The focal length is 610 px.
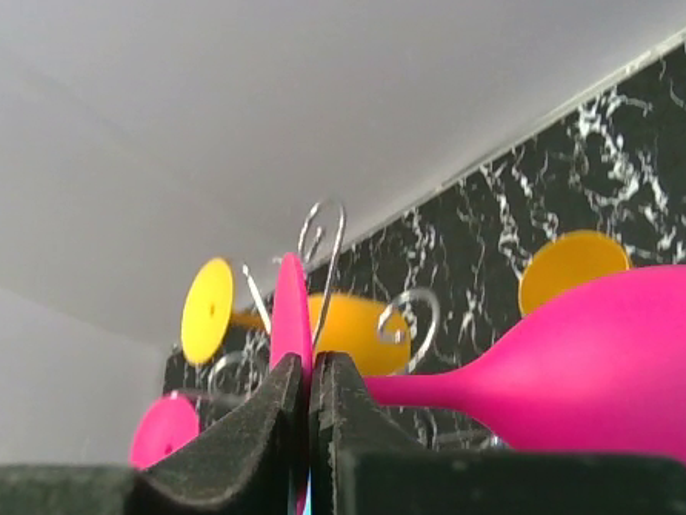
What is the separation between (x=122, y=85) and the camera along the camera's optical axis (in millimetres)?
739

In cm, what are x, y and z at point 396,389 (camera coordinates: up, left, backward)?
(-3.6, -1.4, -16.2)

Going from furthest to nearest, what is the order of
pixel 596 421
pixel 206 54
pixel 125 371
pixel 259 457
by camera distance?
1. pixel 125 371
2. pixel 206 54
3. pixel 596 421
4. pixel 259 457

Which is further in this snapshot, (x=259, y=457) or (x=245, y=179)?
(x=245, y=179)

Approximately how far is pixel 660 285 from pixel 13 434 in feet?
3.231

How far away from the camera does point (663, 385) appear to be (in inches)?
6.07

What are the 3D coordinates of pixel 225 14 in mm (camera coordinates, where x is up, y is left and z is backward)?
(265, 129, -677)

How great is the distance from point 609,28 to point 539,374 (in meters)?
0.659

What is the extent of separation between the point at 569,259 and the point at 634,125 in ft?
0.921

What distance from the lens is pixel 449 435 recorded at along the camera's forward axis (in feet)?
2.110

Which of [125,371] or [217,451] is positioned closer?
[217,451]

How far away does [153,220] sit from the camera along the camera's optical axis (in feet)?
3.005

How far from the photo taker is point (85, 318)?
109.0 cm

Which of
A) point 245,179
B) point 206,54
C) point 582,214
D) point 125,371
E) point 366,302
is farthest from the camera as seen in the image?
point 125,371

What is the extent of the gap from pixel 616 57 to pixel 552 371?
66.4cm

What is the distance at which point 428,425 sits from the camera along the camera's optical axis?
0.669 meters

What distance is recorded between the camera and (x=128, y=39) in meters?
0.695

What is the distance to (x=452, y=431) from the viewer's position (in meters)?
0.644

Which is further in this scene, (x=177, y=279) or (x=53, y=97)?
(x=177, y=279)

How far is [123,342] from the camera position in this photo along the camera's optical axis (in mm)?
1135

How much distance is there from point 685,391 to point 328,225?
2.608 feet

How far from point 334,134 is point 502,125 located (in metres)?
0.217

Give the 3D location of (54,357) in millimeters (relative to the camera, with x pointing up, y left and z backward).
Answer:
(-170, 491, -1018)
